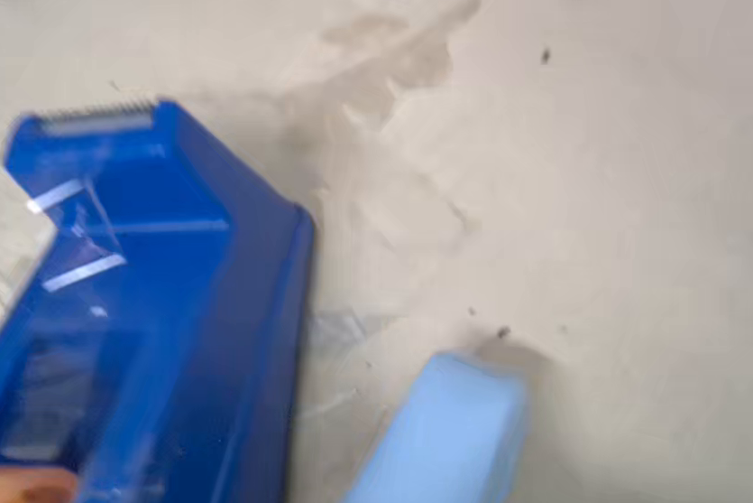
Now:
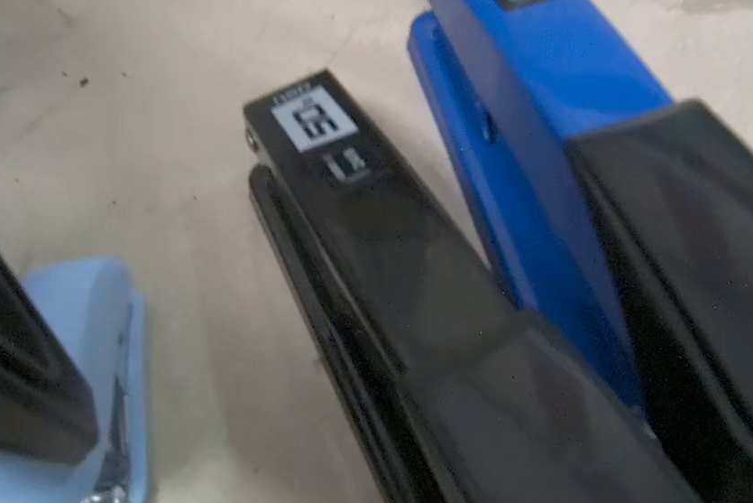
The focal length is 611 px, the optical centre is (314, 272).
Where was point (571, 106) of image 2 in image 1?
out of view
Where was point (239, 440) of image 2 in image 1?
out of view
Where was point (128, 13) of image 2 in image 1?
[555, 223]
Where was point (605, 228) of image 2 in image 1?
out of view
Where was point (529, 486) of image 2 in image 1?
out of view
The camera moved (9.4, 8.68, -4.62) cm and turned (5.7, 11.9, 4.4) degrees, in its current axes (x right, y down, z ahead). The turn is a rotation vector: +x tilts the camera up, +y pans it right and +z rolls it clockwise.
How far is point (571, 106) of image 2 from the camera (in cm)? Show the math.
In image 1: out of view, so can't triangulate
Depth by eye ≈ 11.5 cm
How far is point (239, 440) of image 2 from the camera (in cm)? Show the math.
In image 1: out of view, so can't triangulate
Depth by eye ≈ 14.7 cm
